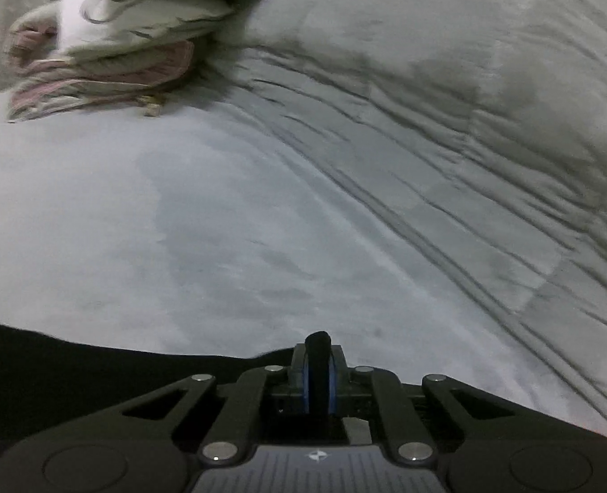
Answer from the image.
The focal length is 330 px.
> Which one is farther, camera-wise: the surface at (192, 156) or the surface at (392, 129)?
The surface at (192, 156) sits farther back.
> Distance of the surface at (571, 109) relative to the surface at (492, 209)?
Looks like 12 cm.
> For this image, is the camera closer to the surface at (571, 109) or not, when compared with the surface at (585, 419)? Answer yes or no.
no
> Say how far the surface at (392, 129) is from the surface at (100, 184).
I'd say 34 cm.
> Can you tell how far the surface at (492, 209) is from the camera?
Roughly 27 cm.
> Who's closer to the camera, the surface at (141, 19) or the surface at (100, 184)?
the surface at (100, 184)
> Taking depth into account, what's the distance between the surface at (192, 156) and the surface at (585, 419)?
About 50 cm, straight-line.
